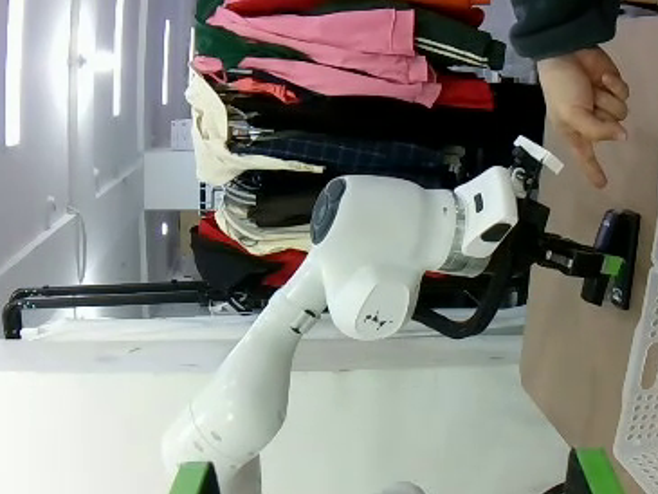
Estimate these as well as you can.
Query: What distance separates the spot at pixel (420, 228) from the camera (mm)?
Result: Close to 622 mm.
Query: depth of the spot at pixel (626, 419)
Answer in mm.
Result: The camera is 607 mm from the spot at pixel (626, 419).
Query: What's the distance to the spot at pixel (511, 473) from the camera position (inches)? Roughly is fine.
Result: That's 86 in.
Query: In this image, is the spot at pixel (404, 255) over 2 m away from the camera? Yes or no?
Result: No
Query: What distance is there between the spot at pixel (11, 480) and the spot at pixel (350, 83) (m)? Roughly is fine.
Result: Looks like 1.73 m.
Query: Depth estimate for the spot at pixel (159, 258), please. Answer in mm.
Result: Estimated at 6079 mm.
